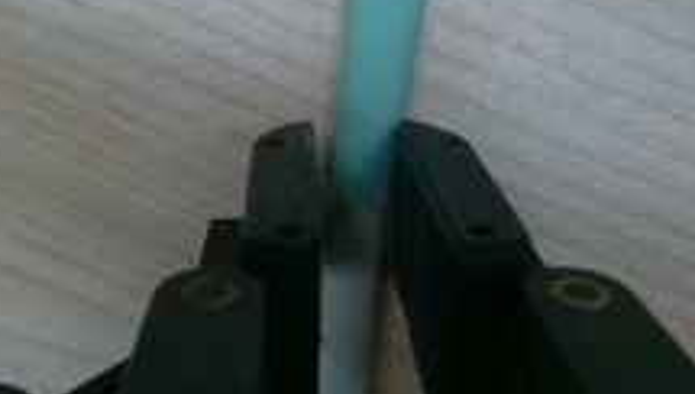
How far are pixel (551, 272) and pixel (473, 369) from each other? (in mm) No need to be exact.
14 mm.
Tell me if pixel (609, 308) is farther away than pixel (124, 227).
No.
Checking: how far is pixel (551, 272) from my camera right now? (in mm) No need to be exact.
73 mm.
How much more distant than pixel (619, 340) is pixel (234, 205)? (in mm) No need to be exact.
49 mm.
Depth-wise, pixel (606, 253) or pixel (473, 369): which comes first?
Pixel (473, 369).
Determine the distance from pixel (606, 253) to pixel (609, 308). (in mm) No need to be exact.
50 mm.
